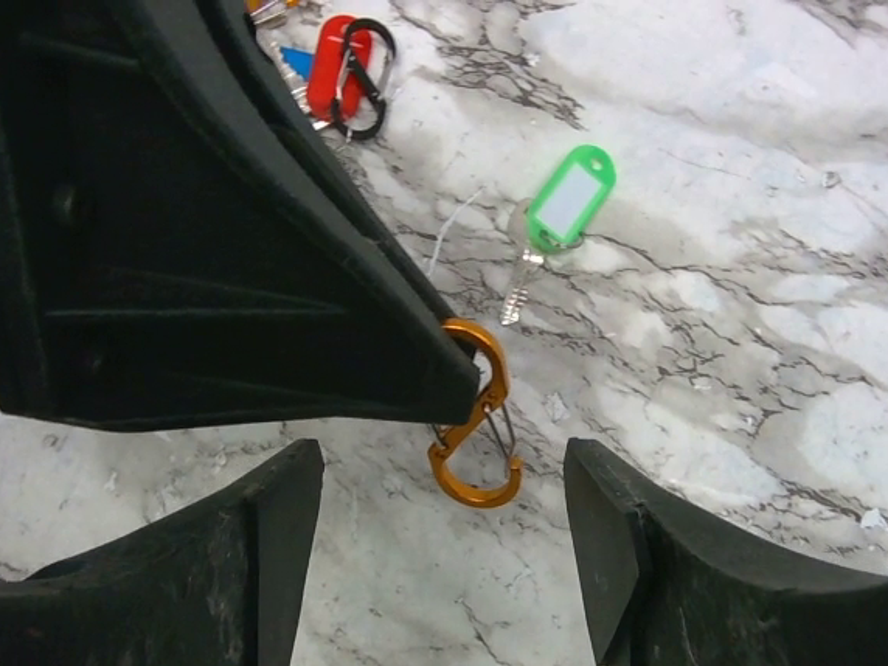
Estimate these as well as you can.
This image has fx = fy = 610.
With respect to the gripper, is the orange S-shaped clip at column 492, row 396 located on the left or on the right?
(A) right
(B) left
A
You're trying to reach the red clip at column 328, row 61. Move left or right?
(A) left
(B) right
A
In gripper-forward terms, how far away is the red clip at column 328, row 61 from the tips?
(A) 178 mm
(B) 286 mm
A
